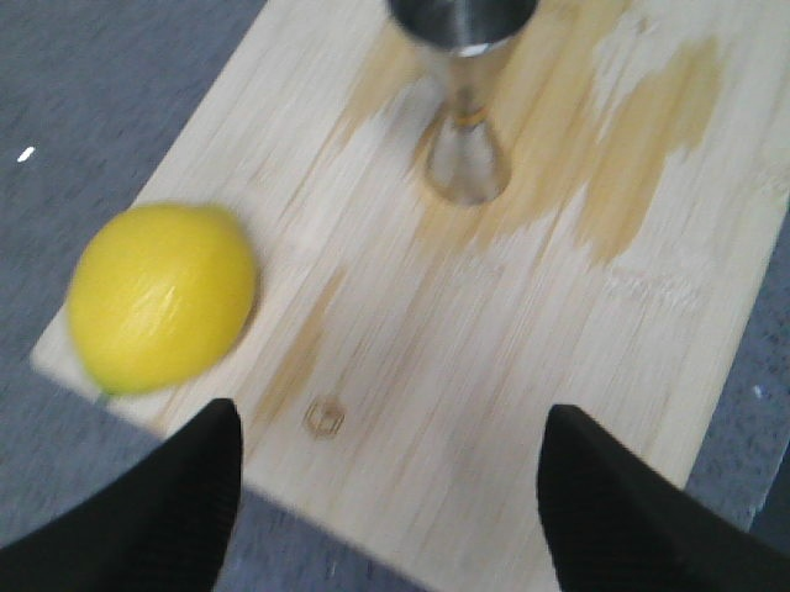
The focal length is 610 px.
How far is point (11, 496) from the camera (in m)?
0.271
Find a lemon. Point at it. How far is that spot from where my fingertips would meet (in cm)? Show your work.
Where the fingertips would meet: pixel (393, 444), depth: about 11.6 cm
Lemon: pixel (163, 286), depth: about 21.4 cm
Forward = object depth - fingertip depth = 21.4 - 11.6 = 9.8 cm
Right of the fingertips: about -8.1 cm
Down from the fingertips: about -2.8 cm
Straight-line distance = sqrt(forward^2 + right^2 + down^2) = sqrt(9.8^2 + (-8.1)^2 + (-2.8)^2) = 13.0 cm
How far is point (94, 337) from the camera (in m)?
0.213
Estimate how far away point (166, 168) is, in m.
0.306
